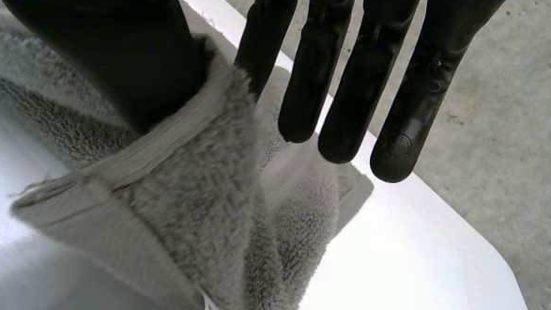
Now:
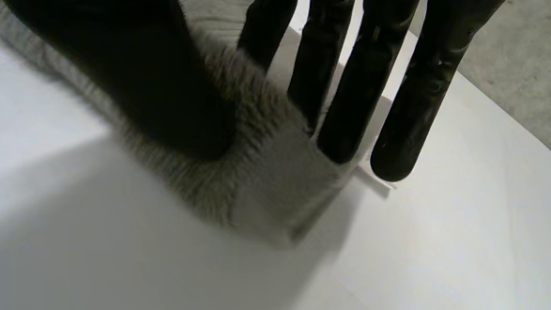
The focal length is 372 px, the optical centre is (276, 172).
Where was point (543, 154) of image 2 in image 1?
[495, 260]
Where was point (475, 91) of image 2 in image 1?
[434, 197]
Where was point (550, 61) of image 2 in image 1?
[496, 175]
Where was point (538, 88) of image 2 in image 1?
[487, 197]
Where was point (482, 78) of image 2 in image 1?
[439, 184]
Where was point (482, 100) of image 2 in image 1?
[440, 207]
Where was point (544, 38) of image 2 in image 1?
[490, 155]
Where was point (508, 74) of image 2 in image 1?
[461, 183]
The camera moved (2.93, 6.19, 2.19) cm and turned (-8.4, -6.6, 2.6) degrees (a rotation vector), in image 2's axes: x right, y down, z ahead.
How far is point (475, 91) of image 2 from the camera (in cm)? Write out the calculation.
In image 1: (434, 197)
Lens distortion: small
Without the rotation = (434, 197) rotated by (8.4, 6.6, -2.6) degrees = (488, 134)
Disparity in y = 134 − 91 = 43 px
Pixels from centre = 134 − 172 = -38 px
Depth = (focal length × move down − pixels from centre × move ahead) / disparity = (372 × 6.19 − (-38) × 2.19) / 43 = (2302.68 − (-83.22)) / 43 = 2385.9 / 43 = 55.5 cm
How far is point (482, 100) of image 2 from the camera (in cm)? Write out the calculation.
In image 1: (440, 207)
Lens distortion: small
Without the rotation = (440, 207) rotated by (8.4, 6.6, -2.6) degrees = (494, 144)
Disparity in y = 144 − 100 = 44 px
Pixels from centre = 144 − 172 = -28 px
Depth = (focal length × move down − pixels from centre × move ahead) / disparity = (372 × 6.19 − (-28) × 2.19) / 44 = (2302.68 − (-61.32)) / 44 = 2364 / 44 = 53.7 cm
